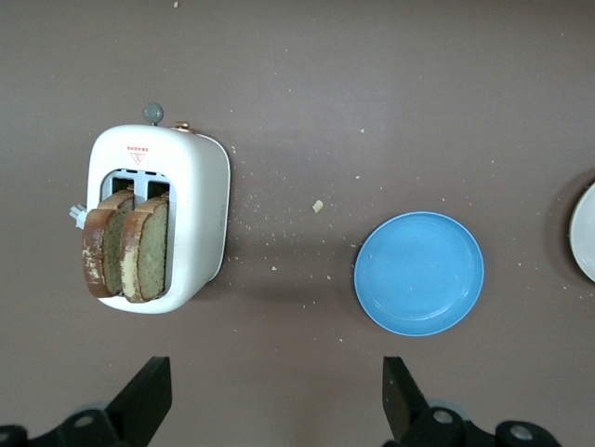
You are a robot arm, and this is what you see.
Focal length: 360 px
**Question:** If the goal is to get the toaster farther from the photo's vertical midline, should I tap its right or left side?
a. right b. left
**Answer:** a

**Question:** If this photo were printed on thin paper and viewed from the front, which side would the blue plate seen at [419, 273] be on, right or left?
a. right b. left
**Answer:** a

**Question:** If the camera were level and pointing due north, would the blue plate seen at [419, 273] be toward the west or east?
a. east b. west
**Answer:** a

**Question:** To get the toaster out of the picture by the shortest sideways route, do I slide it left or right?
a. right b. left
**Answer:** b

